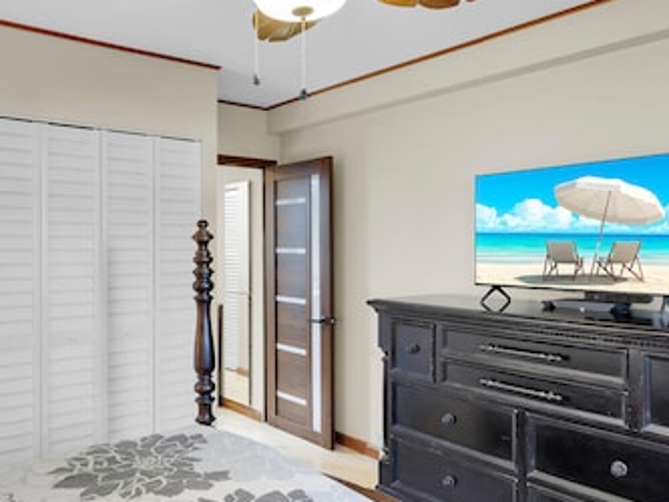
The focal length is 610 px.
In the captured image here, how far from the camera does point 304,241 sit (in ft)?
14.4

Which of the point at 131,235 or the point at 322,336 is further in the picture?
the point at 322,336

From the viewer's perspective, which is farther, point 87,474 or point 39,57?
point 39,57

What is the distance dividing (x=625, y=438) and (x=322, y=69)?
2540 millimetres

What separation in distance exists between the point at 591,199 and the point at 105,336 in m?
2.54

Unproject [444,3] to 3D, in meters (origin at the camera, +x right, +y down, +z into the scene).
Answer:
(0.32, -0.74, 1.82)

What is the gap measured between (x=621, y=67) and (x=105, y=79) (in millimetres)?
2623

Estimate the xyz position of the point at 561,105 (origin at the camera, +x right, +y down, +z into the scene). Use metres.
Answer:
(1.13, -0.74, 3.14)

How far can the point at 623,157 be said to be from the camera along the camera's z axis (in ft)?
9.53

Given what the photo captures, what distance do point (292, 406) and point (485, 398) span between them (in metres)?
2.14

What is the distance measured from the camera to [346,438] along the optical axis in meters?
4.34

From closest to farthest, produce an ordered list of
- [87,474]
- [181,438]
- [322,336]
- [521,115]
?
[87,474], [181,438], [521,115], [322,336]

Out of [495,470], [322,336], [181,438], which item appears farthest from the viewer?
[322,336]

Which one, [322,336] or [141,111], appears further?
[322,336]

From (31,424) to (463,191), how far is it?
2.65 m

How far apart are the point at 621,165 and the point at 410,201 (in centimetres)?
140

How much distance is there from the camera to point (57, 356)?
122 inches

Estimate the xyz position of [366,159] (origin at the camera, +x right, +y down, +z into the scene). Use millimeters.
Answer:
(207, -628, 4160)

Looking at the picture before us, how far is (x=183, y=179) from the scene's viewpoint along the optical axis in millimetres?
3555

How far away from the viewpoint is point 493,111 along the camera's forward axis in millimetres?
3433

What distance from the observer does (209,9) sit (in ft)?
9.08

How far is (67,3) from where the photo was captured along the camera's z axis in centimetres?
266

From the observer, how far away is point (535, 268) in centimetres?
300
